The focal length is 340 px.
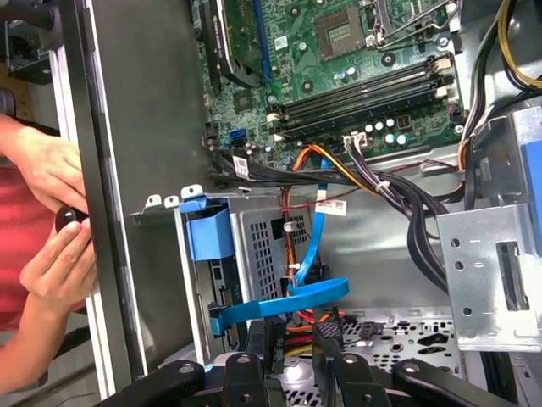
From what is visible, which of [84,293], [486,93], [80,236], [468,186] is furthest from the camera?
[84,293]

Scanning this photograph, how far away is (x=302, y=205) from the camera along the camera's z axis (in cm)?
27.2

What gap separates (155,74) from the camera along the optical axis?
303mm

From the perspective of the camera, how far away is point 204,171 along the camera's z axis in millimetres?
353

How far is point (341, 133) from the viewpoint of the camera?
30.6 cm

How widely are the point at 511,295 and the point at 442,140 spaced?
0.562ft

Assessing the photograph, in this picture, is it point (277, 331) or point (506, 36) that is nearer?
point (277, 331)

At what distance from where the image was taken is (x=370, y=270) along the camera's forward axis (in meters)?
0.32

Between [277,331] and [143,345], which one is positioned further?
[143,345]

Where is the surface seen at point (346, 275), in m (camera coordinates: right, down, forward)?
(0.077, 0.068, 0.334)

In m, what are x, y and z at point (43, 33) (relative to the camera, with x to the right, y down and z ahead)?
(-0.353, -0.272, 0.521)

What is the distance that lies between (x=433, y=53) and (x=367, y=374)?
0.885 ft

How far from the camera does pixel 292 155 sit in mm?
334

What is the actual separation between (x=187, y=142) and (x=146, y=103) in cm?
6.3

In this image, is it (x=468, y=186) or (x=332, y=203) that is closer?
(x=468, y=186)

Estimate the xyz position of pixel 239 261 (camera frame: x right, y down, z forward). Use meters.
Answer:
(-0.019, 0.034, 0.214)

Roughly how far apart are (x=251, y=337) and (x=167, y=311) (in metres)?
0.15

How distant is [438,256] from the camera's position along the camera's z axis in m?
0.20

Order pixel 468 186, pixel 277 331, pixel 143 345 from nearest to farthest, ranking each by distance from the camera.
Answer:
pixel 277 331
pixel 468 186
pixel 143 345

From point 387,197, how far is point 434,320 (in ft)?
0.44

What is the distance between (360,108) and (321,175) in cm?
7.8

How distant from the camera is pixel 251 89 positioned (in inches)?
13.87

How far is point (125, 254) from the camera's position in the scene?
231 millimetres
